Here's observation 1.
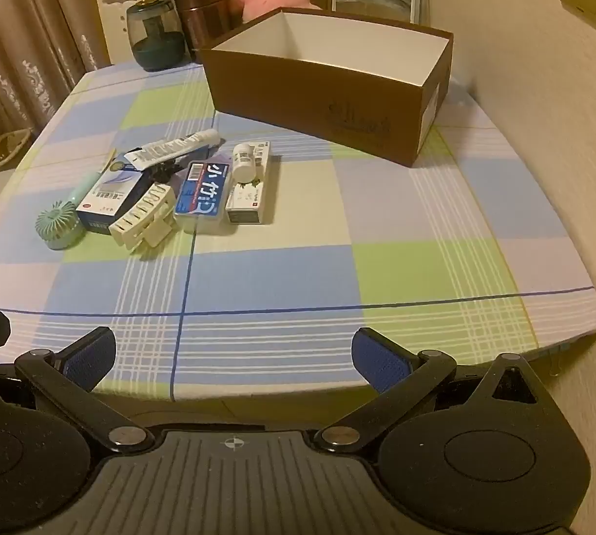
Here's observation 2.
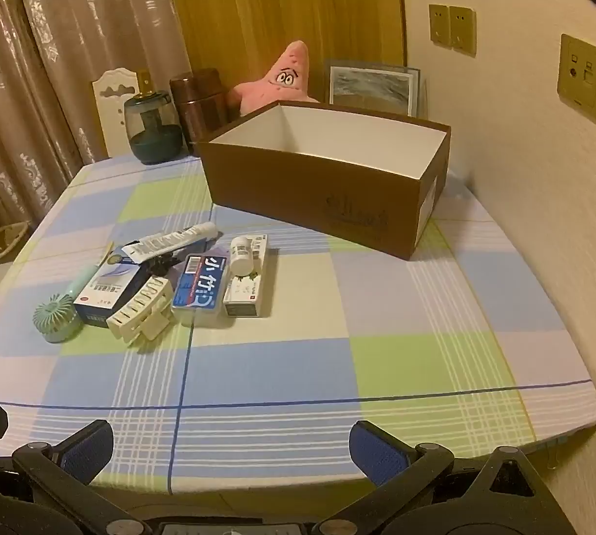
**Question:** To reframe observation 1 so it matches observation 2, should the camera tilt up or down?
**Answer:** up

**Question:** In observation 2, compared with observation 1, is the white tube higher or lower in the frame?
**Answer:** lower

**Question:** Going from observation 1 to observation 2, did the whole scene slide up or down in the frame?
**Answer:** down

